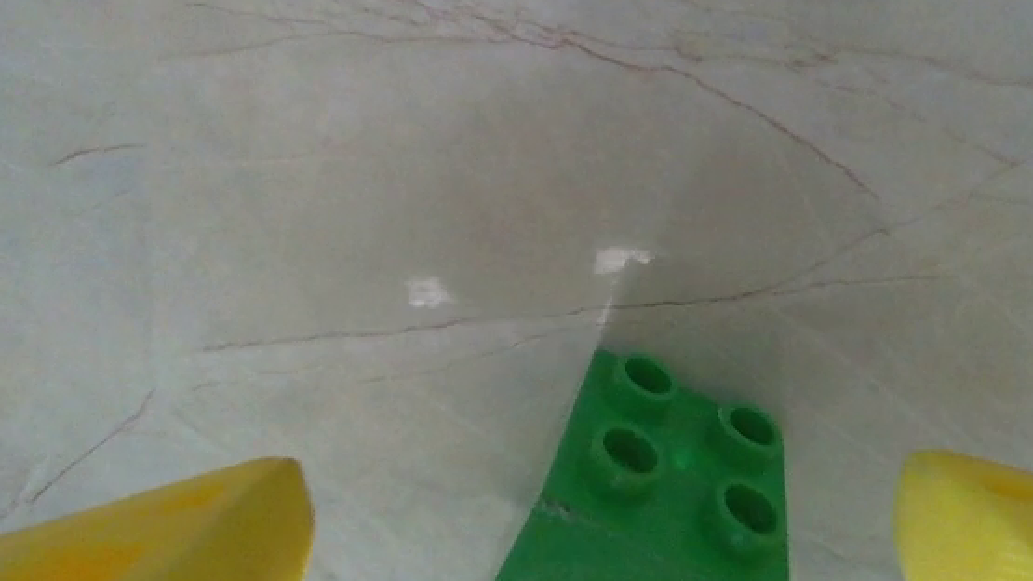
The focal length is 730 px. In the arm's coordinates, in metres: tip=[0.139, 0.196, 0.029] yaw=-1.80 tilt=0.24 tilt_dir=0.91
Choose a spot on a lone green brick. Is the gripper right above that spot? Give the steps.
Lone green brick: pixel (643, 531)
Where the gripper would land: (598, 492)
Gap right in the image ~ 0.006 m
Gap up in the image ~ 0.000 m
Image right, in the arm's axes = (cos(yaw), sin(yaw)) = (cos(-1.80), sin(-1.80)) = (-0.227, -0.974)
Image up, in the arm's axes = (-sin(yaw), cos(yaw)) = (0.974, -0.227)
Move = gap right * image right + gap up * image up = 0.006 * (-0.227, -0.974) + 0.000 * (0.974, -0.227) = (-0.001, -0.006) m
New position = tip + move = (0.139, 0.196) + (-0.001, -0.006) = (0.138, 0.190) m
Distance to move = sqrt((-0.001)**2 + (-0.006)**2) = 0.006 m
Lined up (within 0.02 m)? 0.006 < 0.02, so yes
